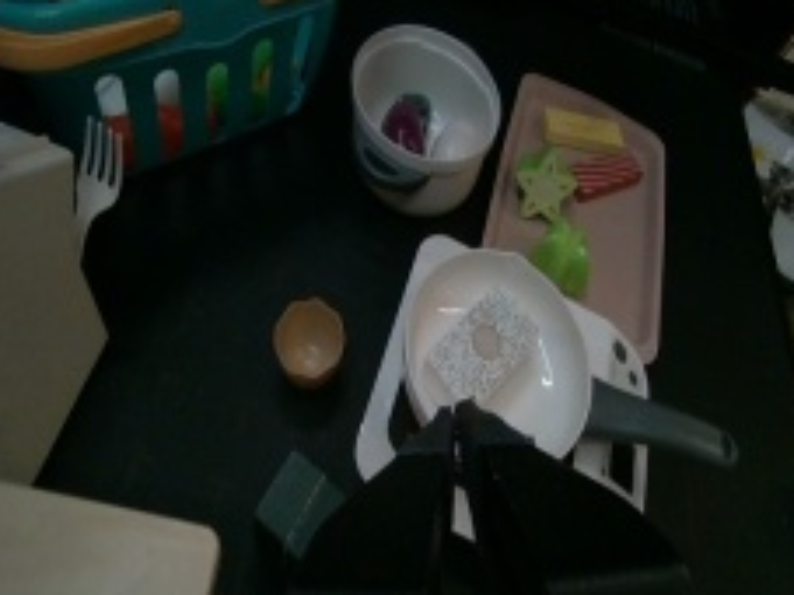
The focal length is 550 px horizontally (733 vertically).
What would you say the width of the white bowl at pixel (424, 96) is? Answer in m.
about 0.115 m

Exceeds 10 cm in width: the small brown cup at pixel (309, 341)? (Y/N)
N

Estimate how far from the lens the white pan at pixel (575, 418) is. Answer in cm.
about 32.0 cm

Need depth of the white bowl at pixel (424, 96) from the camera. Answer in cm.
about 47.8 cm

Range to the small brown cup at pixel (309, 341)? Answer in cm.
about 36.1 cm

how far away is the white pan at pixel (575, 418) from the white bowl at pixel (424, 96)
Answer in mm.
about 266 mm

